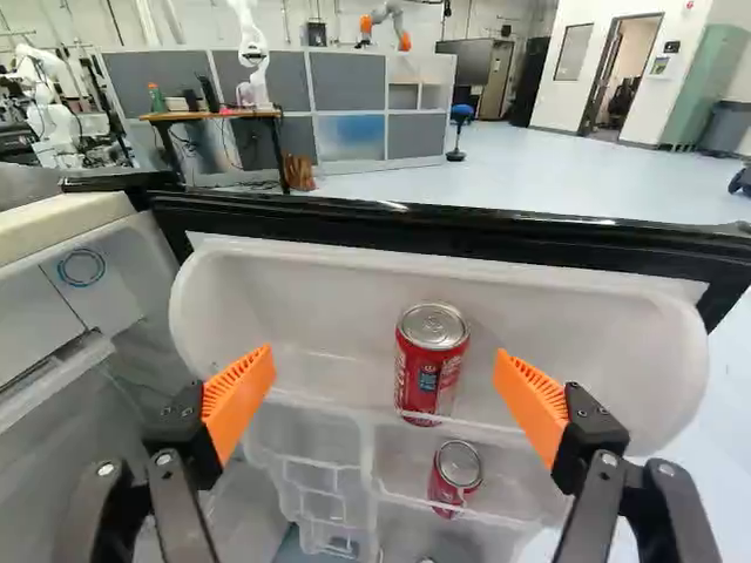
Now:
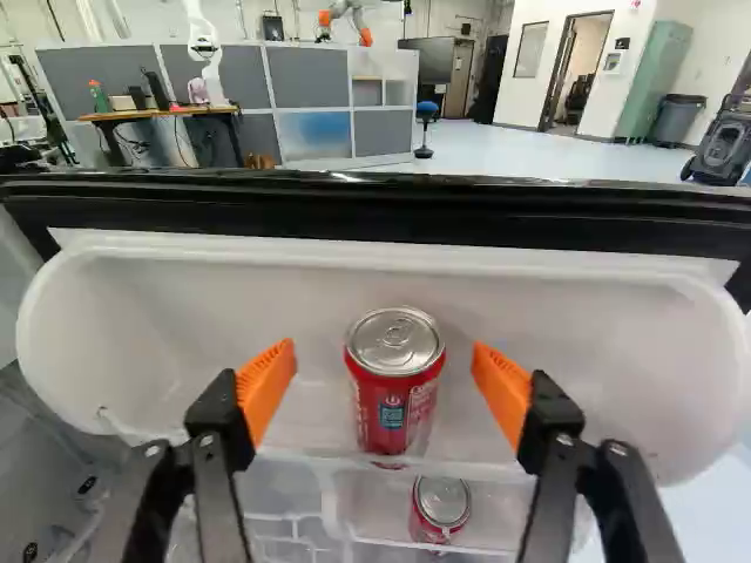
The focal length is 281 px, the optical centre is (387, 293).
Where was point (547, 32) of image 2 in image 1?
[591, 34]
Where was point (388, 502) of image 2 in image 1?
[412, 469]
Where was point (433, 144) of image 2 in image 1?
[466, 147]
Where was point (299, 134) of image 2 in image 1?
[336, 136]
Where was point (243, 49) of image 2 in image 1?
[288, 55]
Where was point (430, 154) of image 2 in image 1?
[462, 157]
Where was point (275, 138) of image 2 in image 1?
[312, 140]
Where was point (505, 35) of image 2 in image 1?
[546, 37]
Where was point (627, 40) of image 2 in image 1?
[677, 43]
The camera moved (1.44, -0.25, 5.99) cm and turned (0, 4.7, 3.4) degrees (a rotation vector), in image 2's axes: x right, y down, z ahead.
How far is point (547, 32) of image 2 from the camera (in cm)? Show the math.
Match in image 1: (591, 34)
Lens distortion: too large to triangulate
Depth by eye ≈ 586.5 cm
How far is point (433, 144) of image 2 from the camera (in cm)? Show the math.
Match in image 1: (466, 147)
Lens distortion: small
With the camera's turn undone = (466, 147) rotated by (0, -4.7, -3.4) degrees = (433, 146)
Parallax in y = 146 - 144 = 2 px, too small to triangulate
Depth by eye ≈ 499.6 cm
